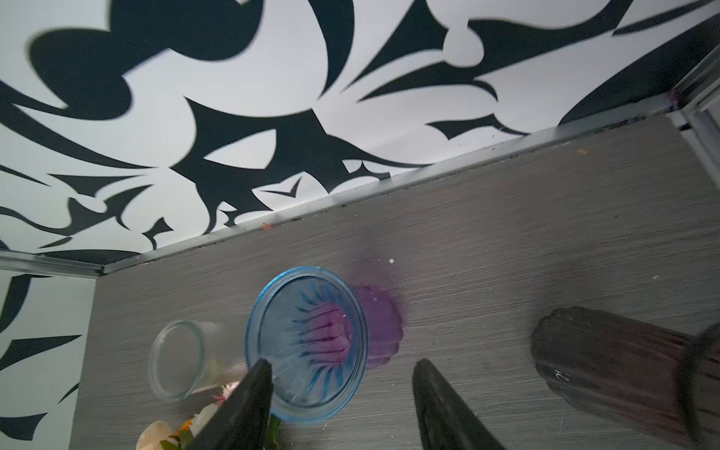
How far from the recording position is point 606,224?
1.073 feet

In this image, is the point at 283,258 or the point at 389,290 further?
the point at 283,258

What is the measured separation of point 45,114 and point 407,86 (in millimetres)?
395

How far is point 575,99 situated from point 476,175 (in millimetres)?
153

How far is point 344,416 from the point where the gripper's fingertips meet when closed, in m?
0.337

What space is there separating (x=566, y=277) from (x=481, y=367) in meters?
0.154

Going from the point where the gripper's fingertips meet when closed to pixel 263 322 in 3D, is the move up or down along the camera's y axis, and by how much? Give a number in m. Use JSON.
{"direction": "down", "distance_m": 0.021}

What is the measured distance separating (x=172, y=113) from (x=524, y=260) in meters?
0.477

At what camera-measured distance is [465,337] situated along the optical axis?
340 millimetres

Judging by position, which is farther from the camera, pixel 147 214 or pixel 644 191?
pixel 147 214

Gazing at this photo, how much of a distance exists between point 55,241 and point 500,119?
33.30 inches

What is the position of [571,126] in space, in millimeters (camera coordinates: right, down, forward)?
(352, -147, 390)

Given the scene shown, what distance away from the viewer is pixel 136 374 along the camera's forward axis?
504mm

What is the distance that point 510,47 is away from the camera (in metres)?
0.273

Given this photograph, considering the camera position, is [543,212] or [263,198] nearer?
[543,212]

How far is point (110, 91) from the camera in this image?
0.256m

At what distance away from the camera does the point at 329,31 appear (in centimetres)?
23.5

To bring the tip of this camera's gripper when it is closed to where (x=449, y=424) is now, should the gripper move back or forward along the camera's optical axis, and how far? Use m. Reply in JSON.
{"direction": "back", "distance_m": 0.031}

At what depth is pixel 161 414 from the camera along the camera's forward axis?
462mm

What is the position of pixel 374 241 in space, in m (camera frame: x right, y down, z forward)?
(0.049, 0.022, 0.421)

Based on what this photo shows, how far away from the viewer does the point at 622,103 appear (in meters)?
0.368

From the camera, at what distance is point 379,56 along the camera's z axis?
0.863ft

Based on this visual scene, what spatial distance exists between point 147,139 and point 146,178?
0.089 metres

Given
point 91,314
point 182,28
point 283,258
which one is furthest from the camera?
point 91,314

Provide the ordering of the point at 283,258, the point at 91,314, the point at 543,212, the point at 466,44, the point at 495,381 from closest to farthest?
the point at 466,44
the point at 495,381
the point at 543,212
the point at 283,258
the point at 91,314

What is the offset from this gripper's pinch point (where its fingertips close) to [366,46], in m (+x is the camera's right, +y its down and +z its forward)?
(0.023, -0.220, 0.157)

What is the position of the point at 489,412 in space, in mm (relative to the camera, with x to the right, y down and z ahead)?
(180, 215, 312)
